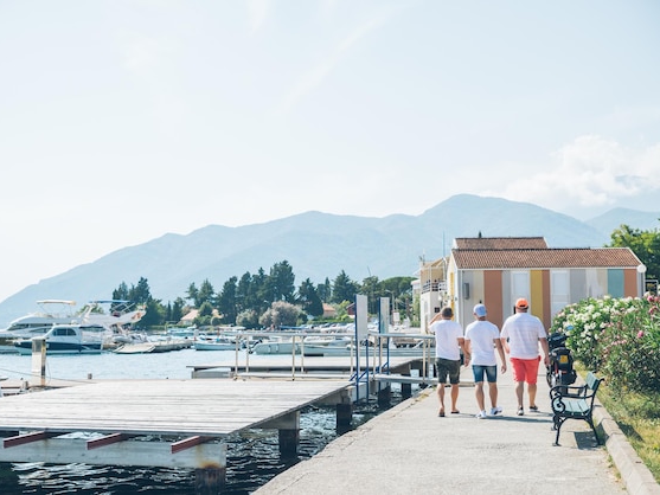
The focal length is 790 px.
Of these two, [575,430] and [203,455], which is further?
[575,430]

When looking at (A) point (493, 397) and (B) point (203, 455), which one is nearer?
(B) point (203, 455)

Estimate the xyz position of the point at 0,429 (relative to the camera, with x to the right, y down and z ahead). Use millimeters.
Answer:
(-4704, 2598, 11246)

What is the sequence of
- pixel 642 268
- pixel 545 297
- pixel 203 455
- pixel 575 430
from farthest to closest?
pixel 545 297 → pixel 642 268 → pixel 575 430 → pixel 203 455

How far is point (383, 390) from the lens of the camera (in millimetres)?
24679

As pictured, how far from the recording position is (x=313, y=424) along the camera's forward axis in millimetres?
21105

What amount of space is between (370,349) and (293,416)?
2627cm

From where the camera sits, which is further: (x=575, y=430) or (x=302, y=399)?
(x=302, y=399)

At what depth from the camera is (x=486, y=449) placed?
34.6 ft

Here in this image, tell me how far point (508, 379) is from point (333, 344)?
37.7 m

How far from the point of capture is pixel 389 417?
14.2 metres

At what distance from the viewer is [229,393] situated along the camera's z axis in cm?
1566

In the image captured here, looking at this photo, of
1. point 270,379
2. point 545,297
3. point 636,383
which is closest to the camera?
point 636,383

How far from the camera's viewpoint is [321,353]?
46872 millimetres

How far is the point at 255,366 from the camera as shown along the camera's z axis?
86.9 feet

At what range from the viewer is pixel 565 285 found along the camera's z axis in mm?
60201

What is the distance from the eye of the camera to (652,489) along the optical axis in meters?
7.32

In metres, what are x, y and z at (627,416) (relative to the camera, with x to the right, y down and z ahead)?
(4.82, 2.74, 12.91)

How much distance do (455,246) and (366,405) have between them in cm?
5079

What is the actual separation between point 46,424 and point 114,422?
955 millimetres

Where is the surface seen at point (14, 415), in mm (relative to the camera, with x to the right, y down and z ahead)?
(-5005, 2663, 12507)

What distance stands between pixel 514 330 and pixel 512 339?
15 cm

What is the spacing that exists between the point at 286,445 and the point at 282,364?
12460mm
